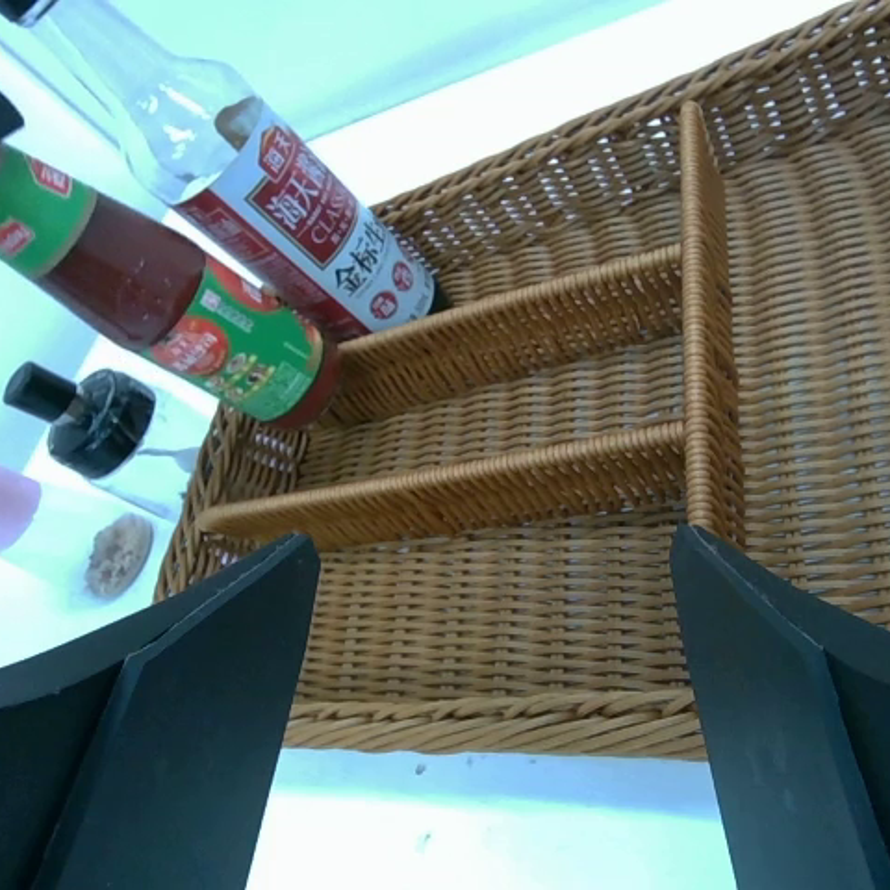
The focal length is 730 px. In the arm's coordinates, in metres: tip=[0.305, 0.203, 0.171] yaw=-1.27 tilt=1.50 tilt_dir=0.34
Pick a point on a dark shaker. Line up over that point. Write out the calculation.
Dark shaker: at (97, 418)
Where the gripper would land: (714, 713)
Gap right in the picture ≈ -0.269 m
Gap up in the picture ≈ 0.168 m
Picture right, in the arm's axes = (cos(yaw), sin(yaw)) = (cos(-1.27), sin(-1.27)) = (0.296, -0.955)
Picture up, in the arm's axes = (-sin(yaw), cos(yaw)) = (0.955, 0.296)
Move = gap right × picture right + gap up × picture up = -0.269 × (0.296, -0.955) + 0.168 × (0.955, 0.296) = (0.081, 0.307) m
New position = tip + move = (0.305, 0.203) + (0.081, 0.307) = (0.386, 0.510) m
Distance to move = √(0.081² + 0.307²) = 0.318 m
Lined up to begin with (within 0.02 m)? 0.318 ≥ 0.02, so no
